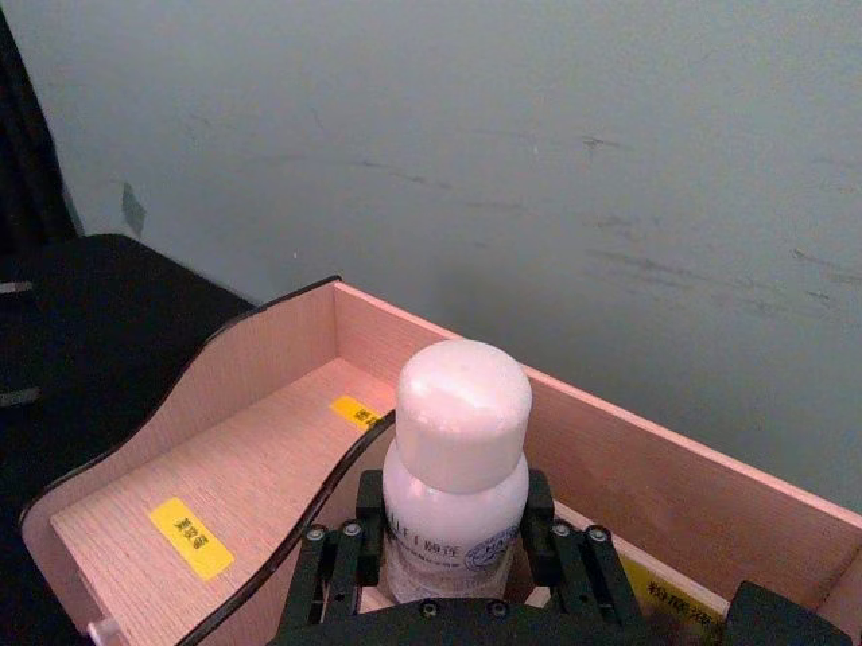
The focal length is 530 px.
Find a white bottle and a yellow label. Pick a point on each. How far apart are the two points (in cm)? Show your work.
White bottle: pixel (455, 478), depth ≈ 13.3 cm
Yellow label: pixel (195, 544), depth ≈ 22.4 cm
Difference in the image plane ≈ 11.9 cm
Depth difference = 22.4 - 13.3 = 9.1 cm
Total distance = √(difference in the image plane² + depth difference²) = √(11.9² + 9.1²) = 15.0 cm
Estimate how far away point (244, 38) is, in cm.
42.0
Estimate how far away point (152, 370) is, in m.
0.472
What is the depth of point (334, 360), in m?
0.343
